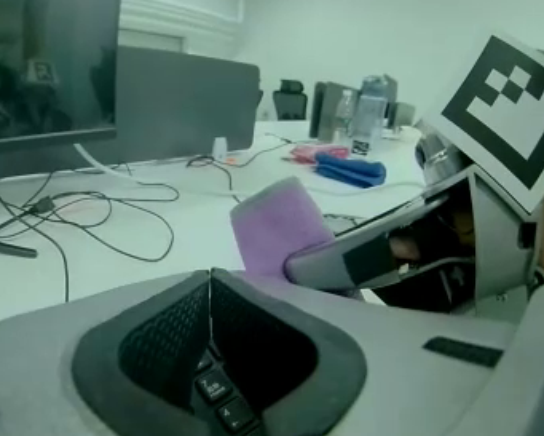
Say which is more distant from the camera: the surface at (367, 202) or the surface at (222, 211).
surface at (367, 202)
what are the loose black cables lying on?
the white table
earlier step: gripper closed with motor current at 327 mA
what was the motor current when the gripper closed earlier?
327 mA
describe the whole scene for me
A gripper is over a white table in an office-like room, with a second device carrying a black and white marker on the right and a purple cloth at its tip. A monitor and loose black cables are on the left side. Pink and blue cloths, a clear bottle and a dark chair are visible further back.
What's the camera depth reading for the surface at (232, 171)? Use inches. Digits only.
20.7
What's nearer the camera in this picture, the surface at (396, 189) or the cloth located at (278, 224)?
cloth located at (278, 224)
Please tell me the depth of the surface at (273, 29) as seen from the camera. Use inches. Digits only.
110.3
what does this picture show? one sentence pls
A wrist or gripper camera view of a white office table with cables, a monitor, several colored cloths and another gripper-like device with a printed marker.
